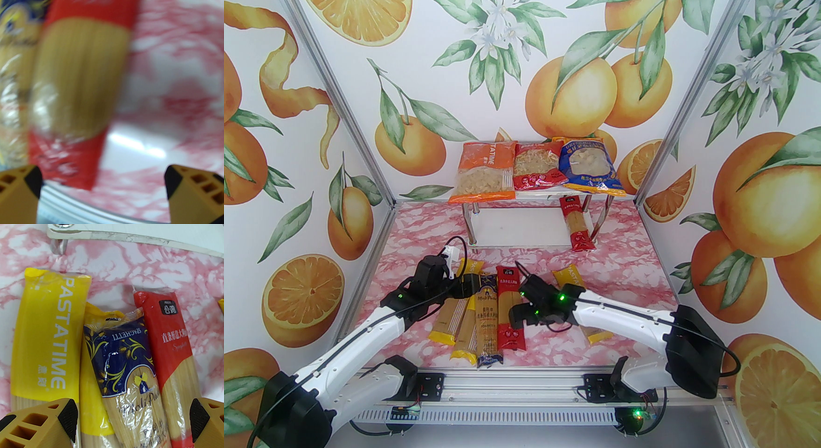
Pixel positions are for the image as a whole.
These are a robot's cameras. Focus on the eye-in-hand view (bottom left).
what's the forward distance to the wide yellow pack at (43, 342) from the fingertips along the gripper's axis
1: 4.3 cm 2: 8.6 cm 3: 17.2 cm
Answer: 2
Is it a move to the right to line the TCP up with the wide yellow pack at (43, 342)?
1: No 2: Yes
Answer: 1
